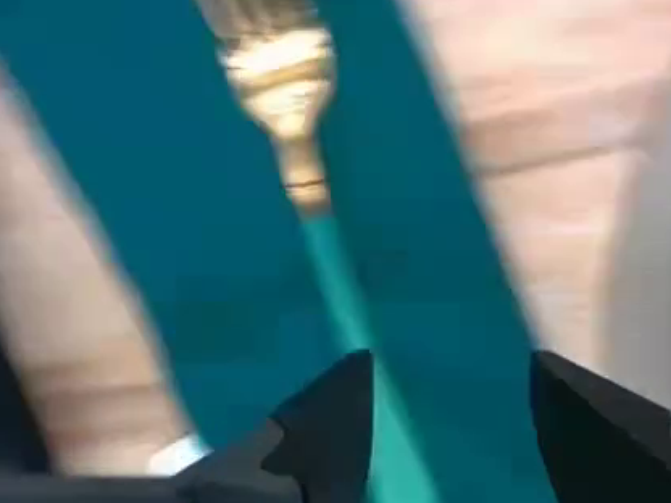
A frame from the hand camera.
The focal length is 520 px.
[INFO] fingertips to the fork along approach axis: 7.0 centimetres
[INFO] Camera frame vertical offset sign from the tool axis for the fork: up
[INFO] sideways and up-down end effector shift to the teal napkin located at (105,50): 10.6 centimetres left; 7.0 centimetres up
[INFO] end effector lateral offset to the fork: 5.0 centimetres left
[INFO] the teal napkin located at (105,50) approach depth from the fingertips: 8.0 centimetres
